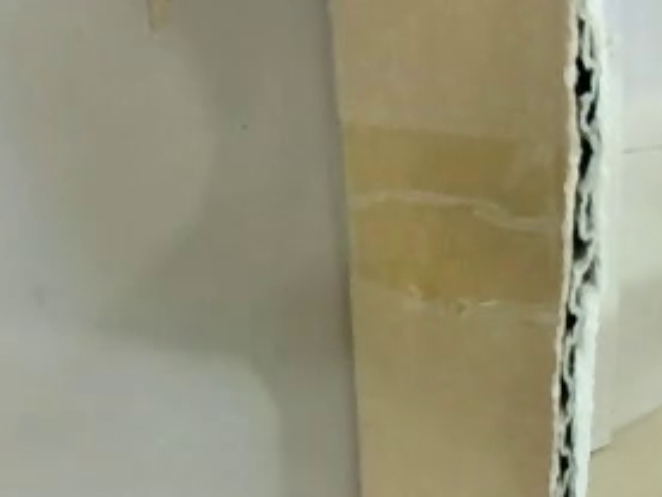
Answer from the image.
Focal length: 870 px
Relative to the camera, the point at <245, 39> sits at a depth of 24.8 centimeters.
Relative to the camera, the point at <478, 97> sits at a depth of 20.3 centimeters.
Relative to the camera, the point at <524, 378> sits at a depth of 20.6 centimeters.
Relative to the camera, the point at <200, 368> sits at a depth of 25.8 centimeters.
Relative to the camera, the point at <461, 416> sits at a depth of 23.4 centimeters.
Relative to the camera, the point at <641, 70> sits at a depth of 34.6 centimeters.
